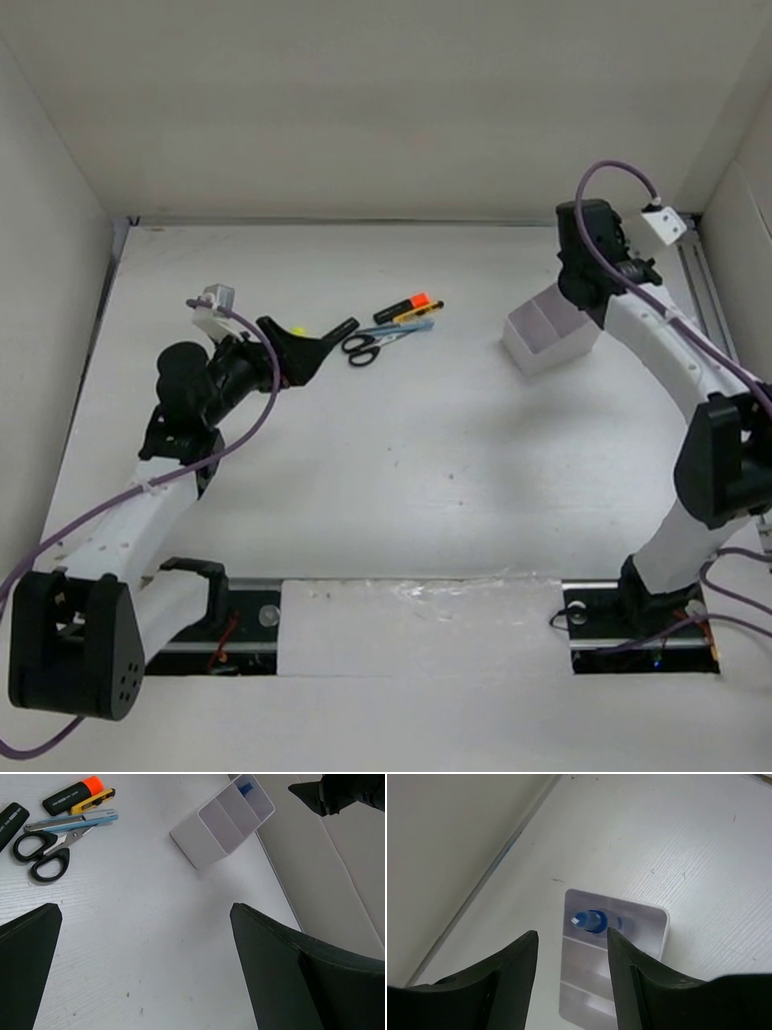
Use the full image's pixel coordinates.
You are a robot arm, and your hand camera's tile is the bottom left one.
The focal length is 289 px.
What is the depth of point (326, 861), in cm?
74.4
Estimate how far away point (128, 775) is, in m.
0.51
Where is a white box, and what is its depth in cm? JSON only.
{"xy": [213, 841], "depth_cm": 48.9}
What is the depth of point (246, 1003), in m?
0.48
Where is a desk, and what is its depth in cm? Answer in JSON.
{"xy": [139, 955], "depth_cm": 37.8}
